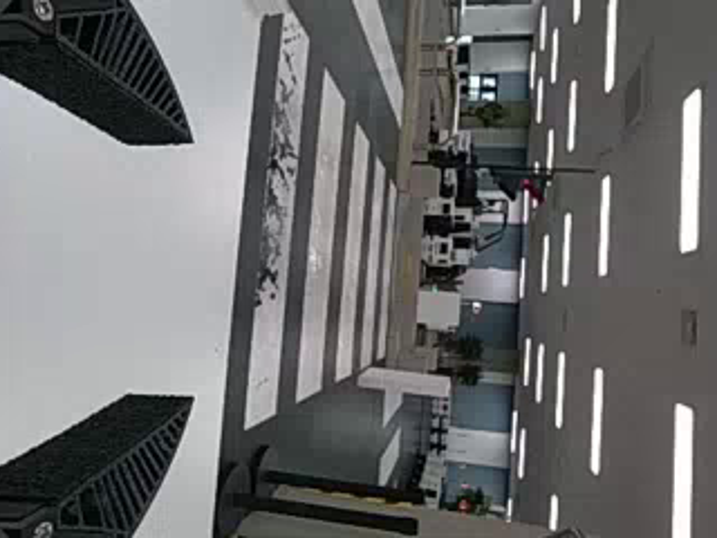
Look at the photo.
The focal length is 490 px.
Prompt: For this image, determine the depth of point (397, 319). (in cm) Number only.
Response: 698

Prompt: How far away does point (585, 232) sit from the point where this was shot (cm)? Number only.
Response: 713

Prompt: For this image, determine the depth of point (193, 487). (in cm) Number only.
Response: 57

